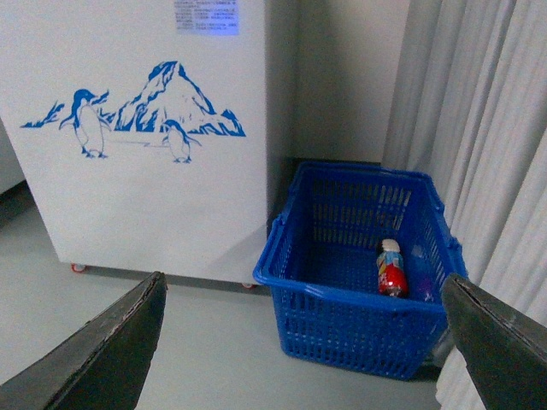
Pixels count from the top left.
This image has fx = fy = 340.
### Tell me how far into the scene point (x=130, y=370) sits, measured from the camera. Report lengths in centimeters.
That's 8.1 centimeters.

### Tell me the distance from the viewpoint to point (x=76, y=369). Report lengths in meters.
Point (x=76, y=369) sits about 0.064 meters away.

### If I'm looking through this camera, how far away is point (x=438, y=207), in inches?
It's about 26.6 inches away.

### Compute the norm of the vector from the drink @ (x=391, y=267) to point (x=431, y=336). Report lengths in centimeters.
It's about 25.2 centimeters.

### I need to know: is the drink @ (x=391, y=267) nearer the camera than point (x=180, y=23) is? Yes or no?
no

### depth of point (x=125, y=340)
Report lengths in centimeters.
7.8 centimeters, roughly.

